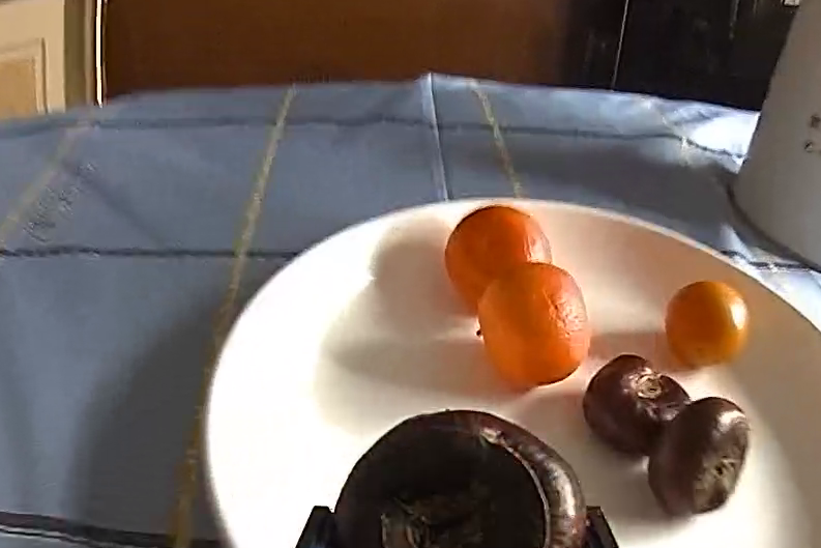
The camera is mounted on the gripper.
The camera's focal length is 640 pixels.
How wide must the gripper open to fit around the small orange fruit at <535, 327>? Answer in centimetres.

4.0 cm, roughly.

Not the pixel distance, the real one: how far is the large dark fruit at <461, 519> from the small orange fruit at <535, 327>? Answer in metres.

Just about 0.130 m.

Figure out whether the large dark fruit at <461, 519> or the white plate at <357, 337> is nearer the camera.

Should be the large dark fruit.

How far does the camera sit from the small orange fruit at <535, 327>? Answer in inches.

Roughly 8.9 in from the viewpoint.

